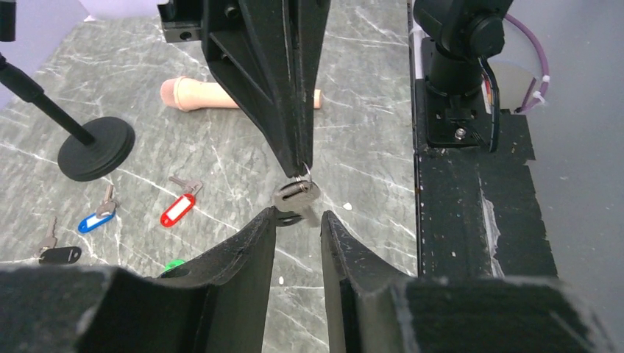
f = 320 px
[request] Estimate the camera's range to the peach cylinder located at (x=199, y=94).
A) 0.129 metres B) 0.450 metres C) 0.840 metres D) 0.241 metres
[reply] B
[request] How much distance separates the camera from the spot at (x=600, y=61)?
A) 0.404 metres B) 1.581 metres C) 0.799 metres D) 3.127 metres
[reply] A
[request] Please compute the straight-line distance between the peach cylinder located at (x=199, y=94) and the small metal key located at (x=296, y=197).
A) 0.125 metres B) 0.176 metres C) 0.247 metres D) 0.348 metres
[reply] D
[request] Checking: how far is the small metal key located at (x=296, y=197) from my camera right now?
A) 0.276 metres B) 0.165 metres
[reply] B
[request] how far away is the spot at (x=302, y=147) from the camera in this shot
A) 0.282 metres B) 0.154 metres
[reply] B
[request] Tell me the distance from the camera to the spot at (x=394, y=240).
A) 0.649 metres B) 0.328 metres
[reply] B
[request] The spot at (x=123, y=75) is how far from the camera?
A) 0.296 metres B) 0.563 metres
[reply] B
